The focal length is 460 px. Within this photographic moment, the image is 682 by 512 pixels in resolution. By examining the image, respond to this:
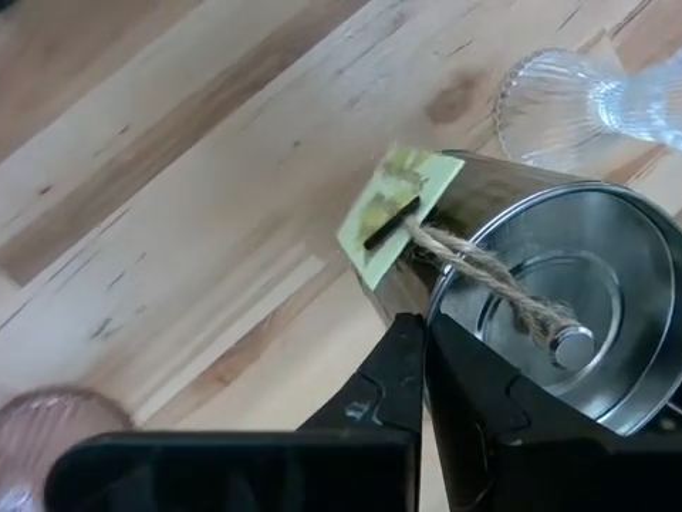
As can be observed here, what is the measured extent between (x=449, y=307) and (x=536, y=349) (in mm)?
26

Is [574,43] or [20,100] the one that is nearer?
[20,100]

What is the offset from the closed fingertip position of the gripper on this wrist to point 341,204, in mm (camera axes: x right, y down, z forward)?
(-18, -47, 132)

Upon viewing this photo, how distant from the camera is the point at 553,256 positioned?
0.11 meters

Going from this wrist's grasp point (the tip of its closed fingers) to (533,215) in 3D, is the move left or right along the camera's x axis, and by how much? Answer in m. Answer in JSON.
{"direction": "right", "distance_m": 0.026}

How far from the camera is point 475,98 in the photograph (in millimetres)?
239

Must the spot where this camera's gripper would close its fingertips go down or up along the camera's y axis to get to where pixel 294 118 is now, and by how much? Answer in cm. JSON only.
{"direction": "up", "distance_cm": 8.6}

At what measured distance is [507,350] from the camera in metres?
0.11

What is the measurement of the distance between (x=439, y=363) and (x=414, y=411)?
0.02 m

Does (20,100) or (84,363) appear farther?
(84,363)

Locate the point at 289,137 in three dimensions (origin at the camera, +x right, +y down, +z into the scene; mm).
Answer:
(-25, -58, 227)

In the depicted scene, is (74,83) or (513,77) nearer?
(74,83)

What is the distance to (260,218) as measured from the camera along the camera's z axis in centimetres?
23.4

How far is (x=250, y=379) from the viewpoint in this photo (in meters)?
0.26

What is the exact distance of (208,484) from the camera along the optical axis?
37 mm

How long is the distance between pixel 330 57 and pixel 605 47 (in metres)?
0.16

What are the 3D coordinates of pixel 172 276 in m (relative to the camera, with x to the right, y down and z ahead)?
(-0.082, 0.010, 0.234)

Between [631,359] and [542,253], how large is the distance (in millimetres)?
41

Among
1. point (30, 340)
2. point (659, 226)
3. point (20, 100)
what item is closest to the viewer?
point (659, 226)

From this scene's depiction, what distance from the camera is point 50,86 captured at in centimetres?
20.5

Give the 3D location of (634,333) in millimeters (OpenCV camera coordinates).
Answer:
(77, 20, 114)

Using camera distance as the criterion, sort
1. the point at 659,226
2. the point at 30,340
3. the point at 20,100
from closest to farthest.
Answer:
the point at 659,226
the point at 20,100
the point at 30,340

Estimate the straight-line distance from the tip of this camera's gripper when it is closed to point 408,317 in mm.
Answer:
12

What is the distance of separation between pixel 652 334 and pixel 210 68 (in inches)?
7.95

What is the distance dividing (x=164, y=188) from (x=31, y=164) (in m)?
0.05

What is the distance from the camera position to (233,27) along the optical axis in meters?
0.21

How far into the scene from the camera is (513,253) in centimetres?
10.4
